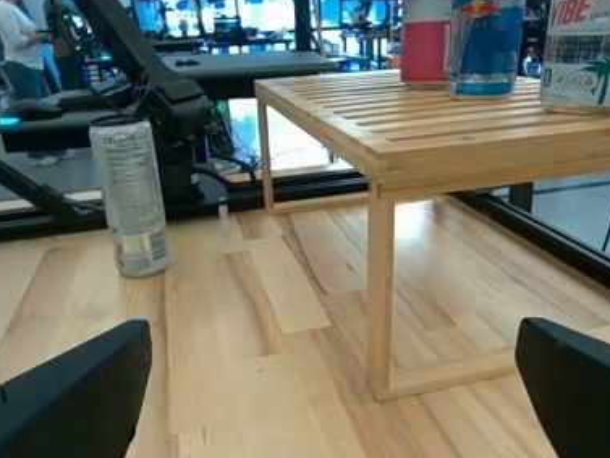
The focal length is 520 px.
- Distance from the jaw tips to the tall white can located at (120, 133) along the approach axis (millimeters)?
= 386
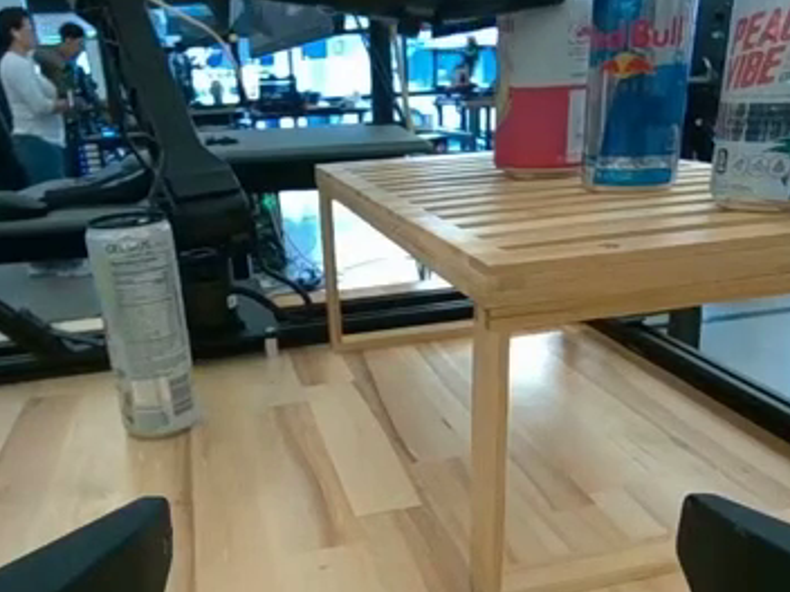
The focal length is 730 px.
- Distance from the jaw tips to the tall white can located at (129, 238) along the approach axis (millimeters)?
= 386
